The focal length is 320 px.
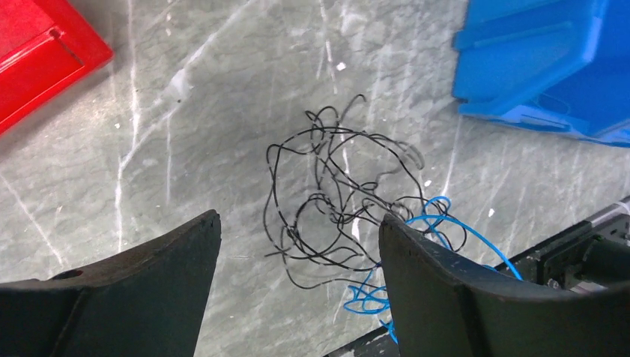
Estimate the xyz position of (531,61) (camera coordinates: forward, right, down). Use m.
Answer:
(0.231, 0.155, -0.083)

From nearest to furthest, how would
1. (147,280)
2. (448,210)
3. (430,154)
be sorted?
(147,280) < (430,154) < (448,210)

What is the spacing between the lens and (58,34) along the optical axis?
0.147 m

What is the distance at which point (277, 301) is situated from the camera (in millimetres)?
273

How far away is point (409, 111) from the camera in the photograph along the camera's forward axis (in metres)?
0.291

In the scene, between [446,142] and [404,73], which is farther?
[446,142]

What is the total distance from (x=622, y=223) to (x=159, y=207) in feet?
2.020

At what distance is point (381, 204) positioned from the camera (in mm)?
298

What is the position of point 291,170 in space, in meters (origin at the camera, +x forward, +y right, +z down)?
(0.256, -0.018, -0.006)

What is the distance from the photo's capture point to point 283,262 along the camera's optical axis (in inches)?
10.57

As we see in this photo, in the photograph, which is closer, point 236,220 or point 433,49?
point 236,220

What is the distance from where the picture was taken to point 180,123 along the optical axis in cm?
21.7

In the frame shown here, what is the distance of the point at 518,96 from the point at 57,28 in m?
0.282

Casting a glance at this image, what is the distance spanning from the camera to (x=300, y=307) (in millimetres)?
284

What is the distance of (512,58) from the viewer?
0.807 feet

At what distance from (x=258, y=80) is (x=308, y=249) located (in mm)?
142

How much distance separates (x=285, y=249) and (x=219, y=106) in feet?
0.408

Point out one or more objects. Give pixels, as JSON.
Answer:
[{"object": "blue strands", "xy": [455, 220]}]
